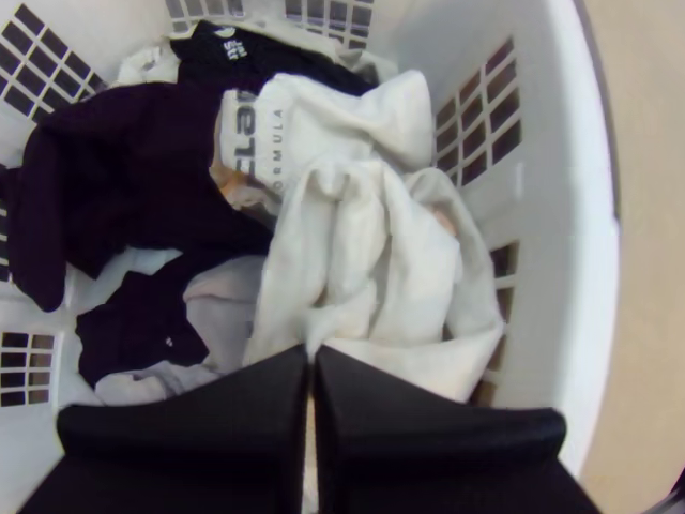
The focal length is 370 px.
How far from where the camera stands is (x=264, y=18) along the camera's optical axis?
0.284 metres

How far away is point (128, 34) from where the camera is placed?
0.265 meters

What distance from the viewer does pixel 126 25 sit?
0.254 meters

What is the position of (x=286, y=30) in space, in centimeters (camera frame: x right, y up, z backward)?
(-4.7, 20.5, -28.7)

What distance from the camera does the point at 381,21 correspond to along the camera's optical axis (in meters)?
0.268

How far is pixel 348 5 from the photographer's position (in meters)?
0.259

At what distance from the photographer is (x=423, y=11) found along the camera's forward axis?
239 millimetres

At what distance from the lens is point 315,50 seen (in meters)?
0.290

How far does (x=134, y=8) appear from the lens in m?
0.246

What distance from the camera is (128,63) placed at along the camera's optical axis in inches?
11.03
